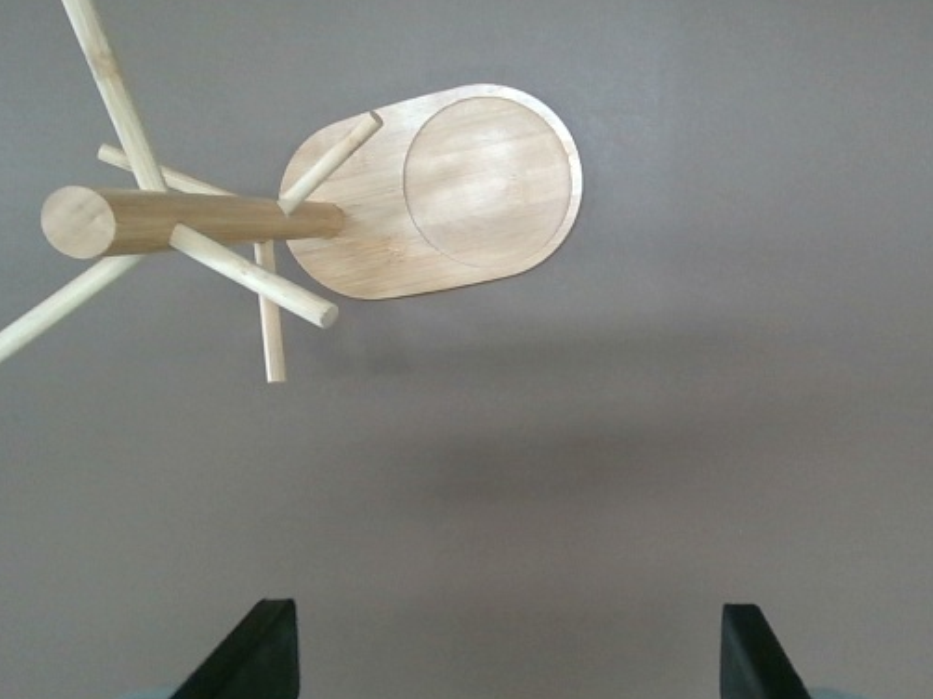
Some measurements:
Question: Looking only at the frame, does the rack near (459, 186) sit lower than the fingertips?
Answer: No.

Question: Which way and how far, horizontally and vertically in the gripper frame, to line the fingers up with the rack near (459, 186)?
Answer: The in-plane displacement from the gripper axis to the rack near (459, 186) amounts to 6.1 centimetres left and 14.3 centimetres up.

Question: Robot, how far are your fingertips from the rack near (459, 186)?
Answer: The straight-line distance between the gripper tips and the rack near (459, 186) is 39.1 centimetres.

